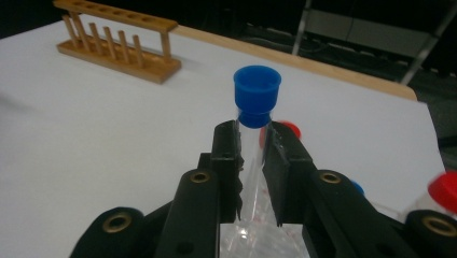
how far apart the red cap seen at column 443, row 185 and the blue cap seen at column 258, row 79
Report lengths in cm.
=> 12.7
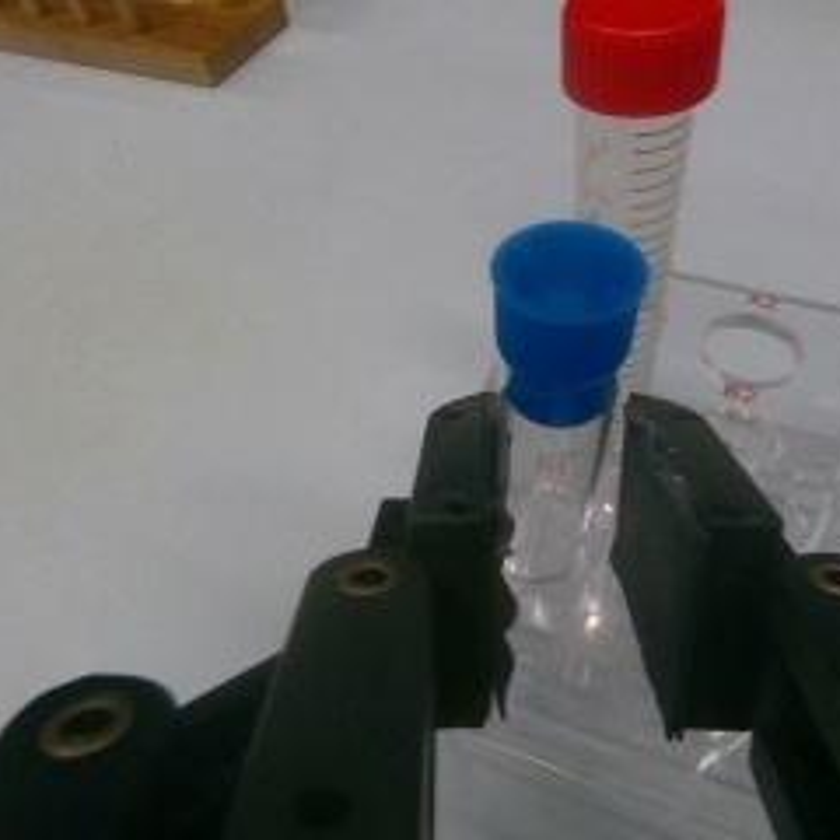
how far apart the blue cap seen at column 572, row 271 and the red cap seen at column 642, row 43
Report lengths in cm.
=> 3.8
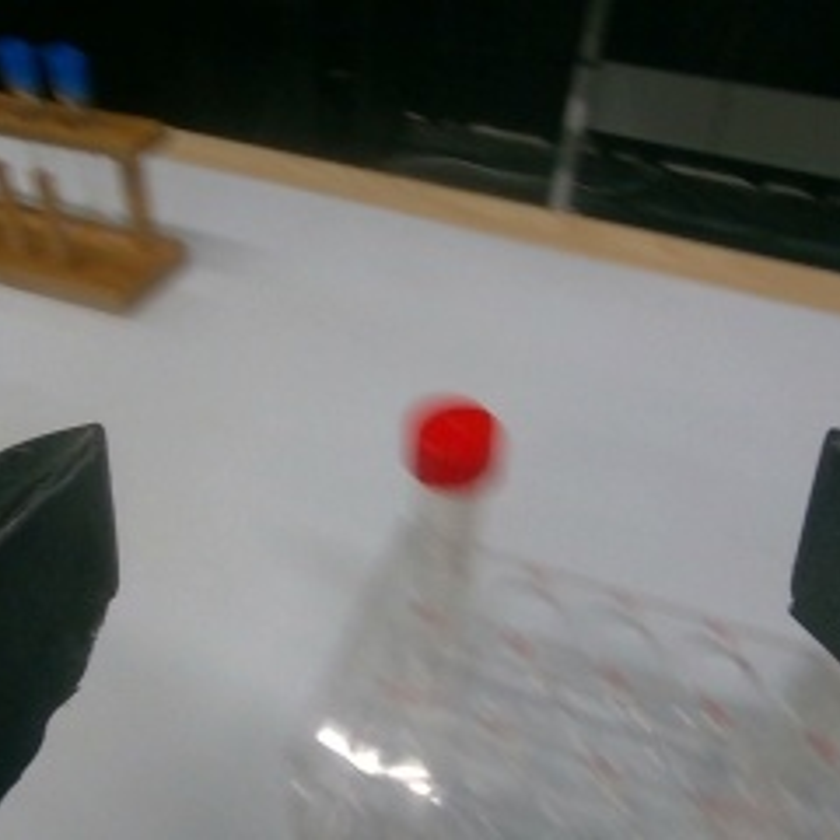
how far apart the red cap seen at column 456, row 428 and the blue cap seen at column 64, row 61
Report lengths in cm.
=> 33.3
